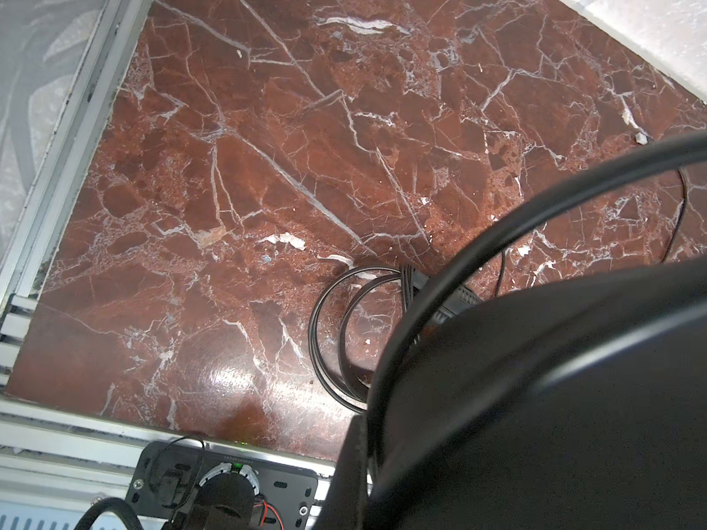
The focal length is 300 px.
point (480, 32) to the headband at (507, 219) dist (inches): 19
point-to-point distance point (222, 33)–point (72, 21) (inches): 6
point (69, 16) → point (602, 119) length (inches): 29
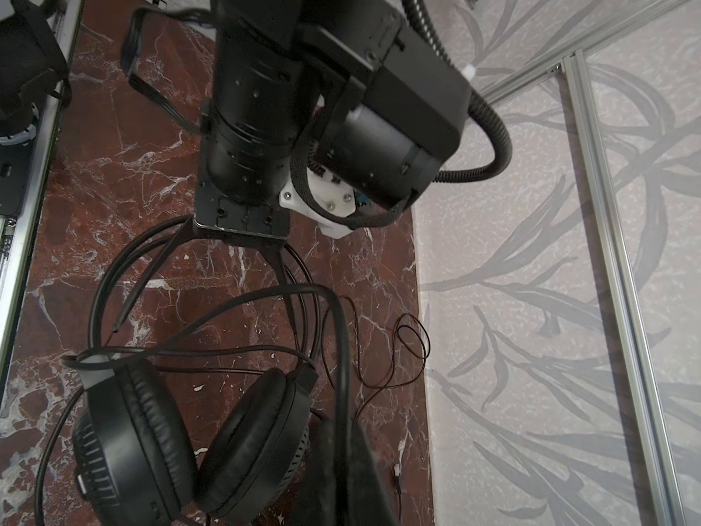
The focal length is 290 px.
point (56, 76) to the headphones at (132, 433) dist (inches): 12
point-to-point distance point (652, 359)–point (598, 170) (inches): 12
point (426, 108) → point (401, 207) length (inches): 2
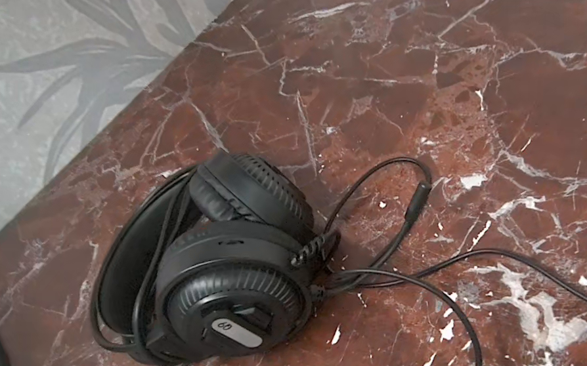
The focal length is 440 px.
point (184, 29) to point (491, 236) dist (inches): 27
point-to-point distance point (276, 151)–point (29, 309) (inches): 12
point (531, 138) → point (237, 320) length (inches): 10
